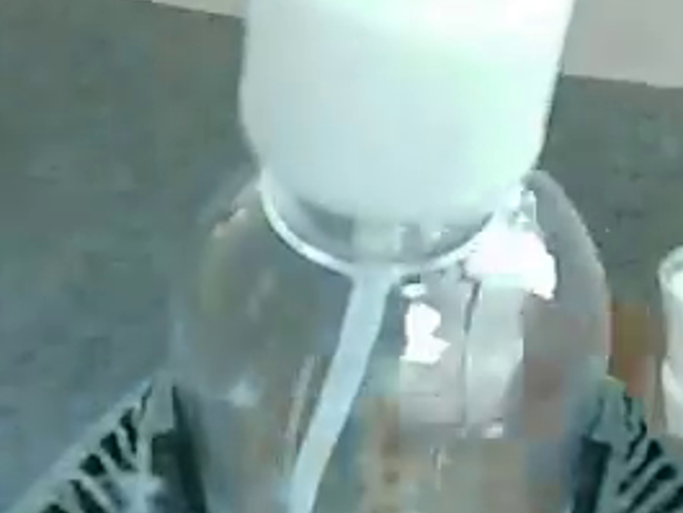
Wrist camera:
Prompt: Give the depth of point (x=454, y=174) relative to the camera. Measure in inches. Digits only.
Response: 3.2

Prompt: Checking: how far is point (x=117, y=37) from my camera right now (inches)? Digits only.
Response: 20.4

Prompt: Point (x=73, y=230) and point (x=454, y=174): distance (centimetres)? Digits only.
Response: 37.2

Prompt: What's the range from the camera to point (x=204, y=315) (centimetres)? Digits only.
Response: 10.7

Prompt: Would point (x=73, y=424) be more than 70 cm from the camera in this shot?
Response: no

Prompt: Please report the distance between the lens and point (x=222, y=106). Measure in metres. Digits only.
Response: 0.479

